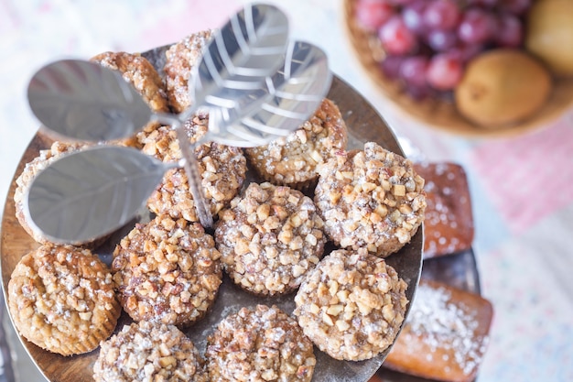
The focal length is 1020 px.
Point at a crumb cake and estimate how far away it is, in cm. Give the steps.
Pixel: (370, 200)
Edge pixels: (322, 165), (415, 233)
Size in the image = √((415 − 322)² + (233 − 165)²) = 115 px
Physical size ≈ 8.1 cm
Depth = focal length × physical size / size in the image = 1020 × 8.1 / 115 = 71.8 cm
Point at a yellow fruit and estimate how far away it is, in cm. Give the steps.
Pixel: (502, 88)
Edge pixels: (456, 103), (548, 72)
Size in the image = √((548 − 456)² + (103 − 72)²) = 97 px
Physical size ≈ 6.2 cm
Depth = focal length × physical size / size in the image = 1020 × 6.2 / 97 = 65.2 cm
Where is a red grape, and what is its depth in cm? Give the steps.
Pixel: (396, 37)
Edge pixels: (385, 23), (409, 52)
Size in the image = √((409 − 385)² + (52 − 23)²) = 38 px
Physical size ≈ 2.4 cm
Depth = focal length × physical size / size in the image = 1020 × 2.4 / 38 = 64.4 cm
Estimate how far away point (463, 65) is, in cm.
66.1
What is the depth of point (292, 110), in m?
0.68
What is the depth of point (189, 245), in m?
0.71
